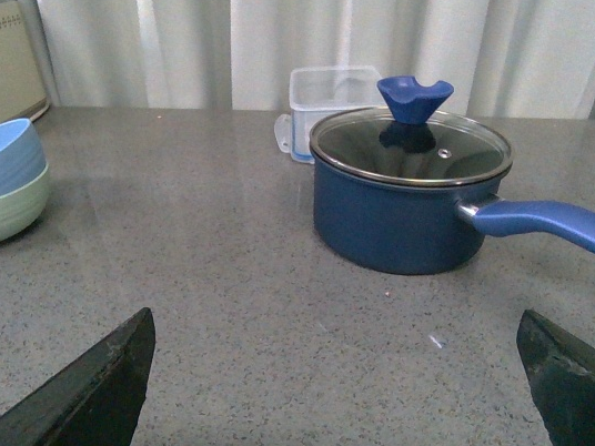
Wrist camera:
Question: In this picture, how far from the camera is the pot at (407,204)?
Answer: 32.2 centimetres

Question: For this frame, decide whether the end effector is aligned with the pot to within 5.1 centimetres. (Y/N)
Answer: N

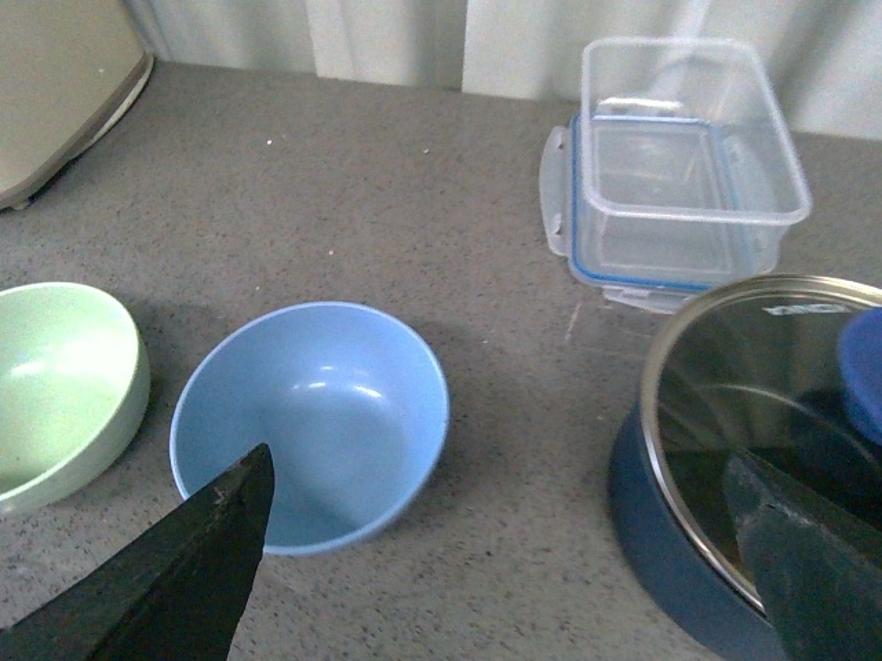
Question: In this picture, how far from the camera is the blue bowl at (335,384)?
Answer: 32.7 centimetres

